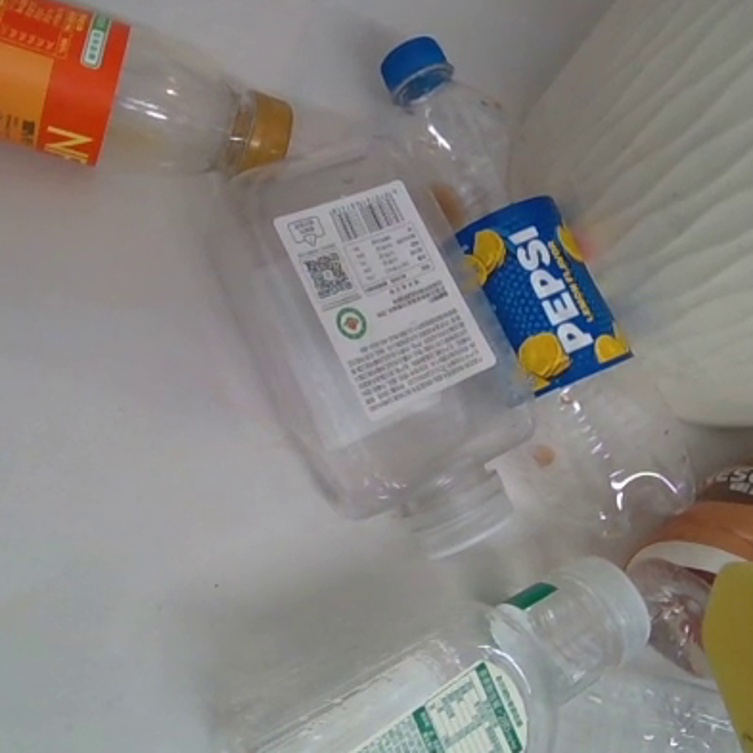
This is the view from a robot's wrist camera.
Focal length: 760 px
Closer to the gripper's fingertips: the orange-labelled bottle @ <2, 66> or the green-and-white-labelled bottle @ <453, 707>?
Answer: The green-and-white-labelled bottle.
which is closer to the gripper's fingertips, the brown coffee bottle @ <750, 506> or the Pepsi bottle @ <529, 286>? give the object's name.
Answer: The Pepsi bottle.
